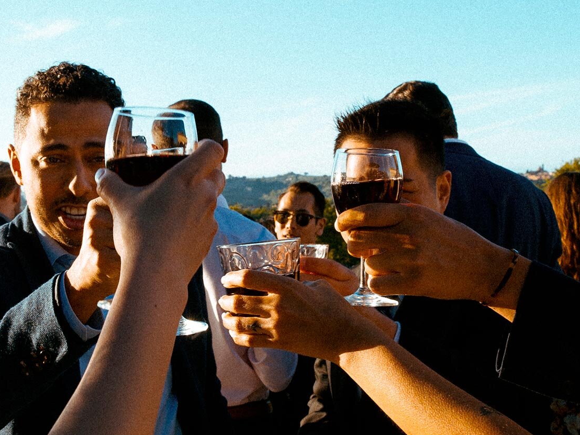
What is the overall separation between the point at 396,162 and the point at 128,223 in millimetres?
1181

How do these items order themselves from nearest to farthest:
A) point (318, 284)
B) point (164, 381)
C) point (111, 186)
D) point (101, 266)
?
point (164, 381) < point (111, 186) < point (101, 266) < point (318, 284)

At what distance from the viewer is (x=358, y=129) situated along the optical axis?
362cm

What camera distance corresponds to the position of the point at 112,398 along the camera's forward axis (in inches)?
44.3

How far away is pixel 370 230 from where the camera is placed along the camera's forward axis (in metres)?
2.20

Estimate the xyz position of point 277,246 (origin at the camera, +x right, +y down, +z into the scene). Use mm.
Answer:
(-37, 83, 2194)

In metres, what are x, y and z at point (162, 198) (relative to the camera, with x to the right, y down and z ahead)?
(-0.23, -0.03, 1.41)

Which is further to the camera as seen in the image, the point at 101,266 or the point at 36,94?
the point at 36,94

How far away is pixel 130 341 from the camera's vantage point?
1.19 metres

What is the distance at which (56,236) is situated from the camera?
2.92 meters

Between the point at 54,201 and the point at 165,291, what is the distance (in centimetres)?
181

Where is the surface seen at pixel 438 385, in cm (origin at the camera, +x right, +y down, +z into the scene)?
(35, 40, 185)

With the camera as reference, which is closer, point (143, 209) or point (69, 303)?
point (143, 209)

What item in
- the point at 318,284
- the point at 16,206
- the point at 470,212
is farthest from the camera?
the point at 16,206

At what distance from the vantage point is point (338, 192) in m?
2.40

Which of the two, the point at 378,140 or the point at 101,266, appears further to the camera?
the point at 378,140

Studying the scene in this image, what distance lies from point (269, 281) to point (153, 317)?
35.2 inches

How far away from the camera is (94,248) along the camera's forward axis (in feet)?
6.22

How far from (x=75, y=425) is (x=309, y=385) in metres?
4.28

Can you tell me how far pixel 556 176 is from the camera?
21.1 feet

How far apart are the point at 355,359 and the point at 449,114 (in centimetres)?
395

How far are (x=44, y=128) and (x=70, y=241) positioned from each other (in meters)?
0.45

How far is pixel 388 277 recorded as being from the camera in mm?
2216
